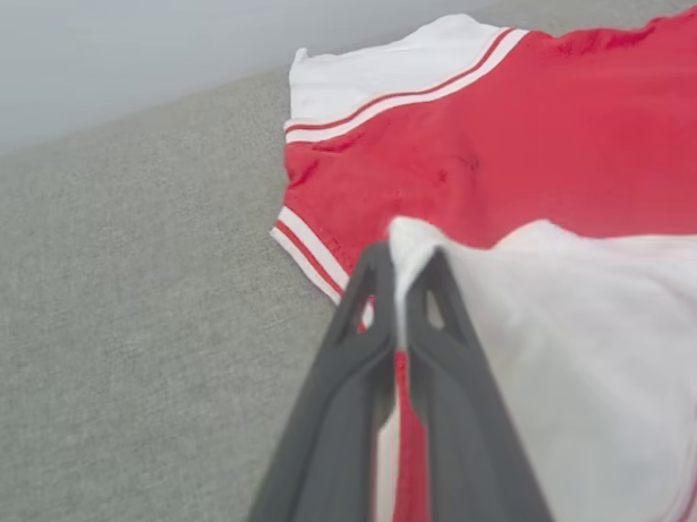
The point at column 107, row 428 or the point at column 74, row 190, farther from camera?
the point at column 74, row 190
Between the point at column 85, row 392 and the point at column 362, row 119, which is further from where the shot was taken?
the point at column 362, row 119
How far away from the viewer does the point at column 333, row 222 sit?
25.6 cm
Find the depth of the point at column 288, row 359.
23.2 cm
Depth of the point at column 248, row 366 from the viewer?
23.4 cm
